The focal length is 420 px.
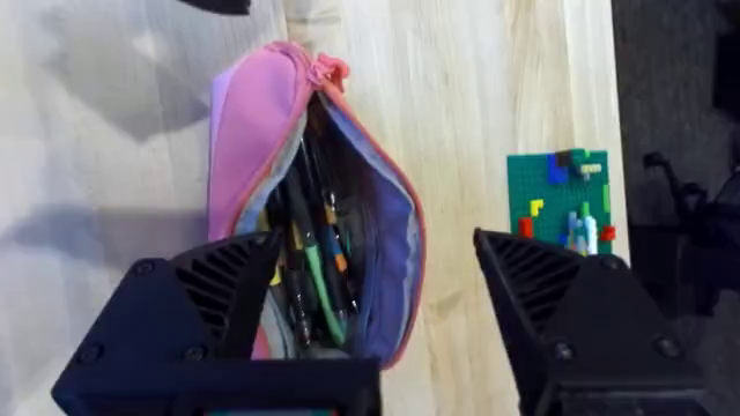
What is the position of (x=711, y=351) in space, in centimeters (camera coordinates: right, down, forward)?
(192.0, 86.0, 241.4)

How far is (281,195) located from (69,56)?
14.9 cm

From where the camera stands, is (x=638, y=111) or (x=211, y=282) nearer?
(x=211, y=282)

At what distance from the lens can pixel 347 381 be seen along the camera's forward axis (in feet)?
0.304

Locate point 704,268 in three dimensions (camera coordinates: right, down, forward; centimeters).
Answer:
(93.5, 19.1, 119.9)

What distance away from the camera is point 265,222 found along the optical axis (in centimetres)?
27.9

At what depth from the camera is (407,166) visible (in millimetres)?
369

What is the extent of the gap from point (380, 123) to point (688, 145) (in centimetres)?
257.2

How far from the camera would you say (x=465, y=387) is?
403 mm

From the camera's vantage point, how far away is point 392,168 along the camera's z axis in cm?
23.3

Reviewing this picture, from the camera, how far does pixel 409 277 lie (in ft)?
0.845

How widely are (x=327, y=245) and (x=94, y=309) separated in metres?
0.148

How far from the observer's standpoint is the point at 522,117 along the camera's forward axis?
0.435 meters

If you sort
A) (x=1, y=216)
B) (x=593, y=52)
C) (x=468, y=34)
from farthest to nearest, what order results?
(x=593, y=52), (x=468, y=34), (x=1, y=216)

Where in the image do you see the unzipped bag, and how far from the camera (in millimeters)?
(260, 173), 214 millimeters

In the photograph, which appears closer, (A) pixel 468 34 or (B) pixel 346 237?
(B) pixel 346 237

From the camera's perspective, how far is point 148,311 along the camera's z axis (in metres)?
0.119

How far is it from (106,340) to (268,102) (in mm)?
168
